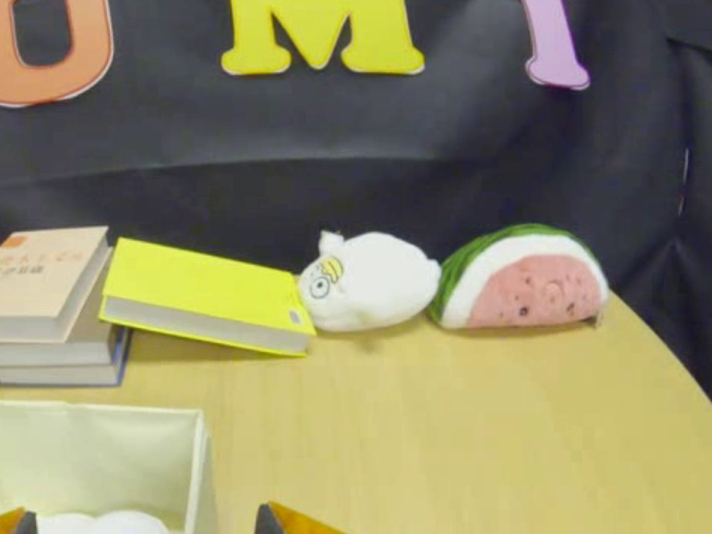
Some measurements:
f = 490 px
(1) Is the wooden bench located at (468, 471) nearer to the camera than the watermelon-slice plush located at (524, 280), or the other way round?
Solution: The wooden bench
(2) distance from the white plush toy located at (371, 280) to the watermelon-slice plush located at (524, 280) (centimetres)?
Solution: About 22.7 cm
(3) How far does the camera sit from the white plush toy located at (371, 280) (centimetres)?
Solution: About 63.3 cm
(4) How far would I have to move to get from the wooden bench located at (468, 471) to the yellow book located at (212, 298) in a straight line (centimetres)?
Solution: About 37.0 cm
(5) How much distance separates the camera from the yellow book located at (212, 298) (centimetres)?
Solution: About 56.1 cm
